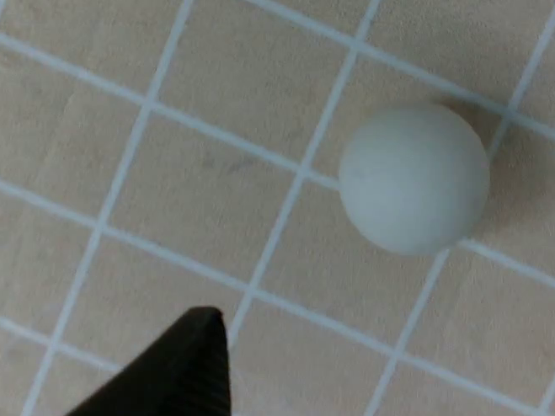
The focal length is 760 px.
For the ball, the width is 4 cm.
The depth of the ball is 18 cm.
